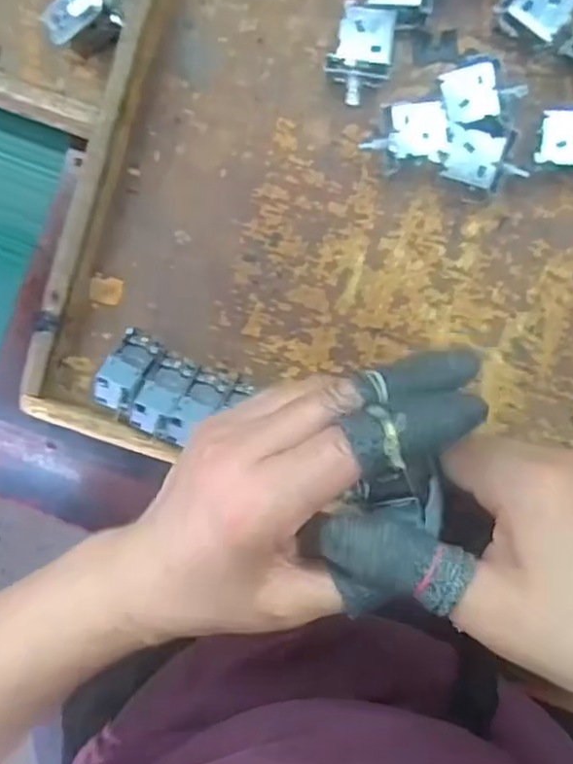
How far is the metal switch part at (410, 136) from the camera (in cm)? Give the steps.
Endpoints: (360, 144), (449, 144)
Actual size ≈ 5.5 cm
Size in the image = 449 − 360 = 89 px
Focal length ≈ 660 px
Depth = focal length × actual size ÷ size in the image = 660 × 5.5 ÷ 89 = 40.8 cm
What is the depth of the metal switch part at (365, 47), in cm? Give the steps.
Endpoints: (373, 6), (349, 106)
Actual size ≈ 6.2 cm
Size in the image = √((373 − 349)² + (106 − 6)²) = 103 px
Depth = focal length × actual size ÷ size in the image = 660 × 6.2 ÷ 103 = 39.7 cm
